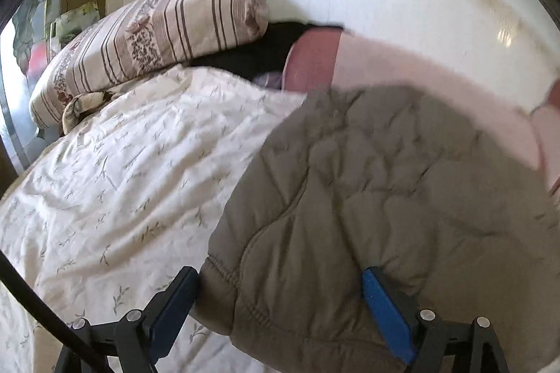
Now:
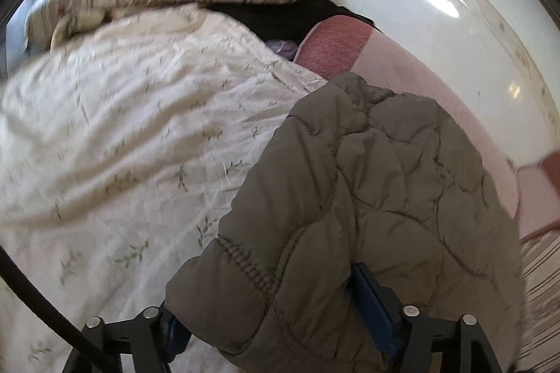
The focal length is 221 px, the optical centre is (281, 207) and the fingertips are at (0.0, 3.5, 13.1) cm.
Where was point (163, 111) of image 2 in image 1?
[176, 168]
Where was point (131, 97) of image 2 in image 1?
[147, 162]
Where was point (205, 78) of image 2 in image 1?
[205, 130]
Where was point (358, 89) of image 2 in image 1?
[328, 98]
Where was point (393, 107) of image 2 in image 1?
[364, 103]
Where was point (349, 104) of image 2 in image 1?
[319, 116]
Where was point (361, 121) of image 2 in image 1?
[333, 126]
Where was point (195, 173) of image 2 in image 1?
[211, 211]
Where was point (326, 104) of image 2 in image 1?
[294, 123]
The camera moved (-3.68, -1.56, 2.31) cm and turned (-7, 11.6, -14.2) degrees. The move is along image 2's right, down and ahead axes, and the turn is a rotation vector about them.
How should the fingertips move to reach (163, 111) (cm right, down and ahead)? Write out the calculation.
Same point in image 1: (176, 168)
Lens distortion: too large to triangulate
Depth ≈ 19.1 cm
Right of the camera ≈ -12.3 cm
Down from the camera ≈ -10.0 cm
Offset = (right, down, depth) - fingertips = (-12.3, -10.0, 19.1) - (0.0, 3.5, 13.1) = (-12.3, -13.5, 6.0) cm
Would closing now pinch that exact spot? no
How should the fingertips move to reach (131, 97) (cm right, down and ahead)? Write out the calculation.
Same point in image 1: (147, 162)
Lens distortion: too large to triangulate
Depth ≈ 18.3 cm
Right of the camera ≈ -16.9 cm
Down from the camera ≈ -12.4 cm
Offset = (right, down, depth) - fingertips = (-16.9, -12.4, 18.3) - (0.0, 3.5, 13.1) = (-16.9, -15.9, 5.2) cm
Would closing now pinch that exact spot? no
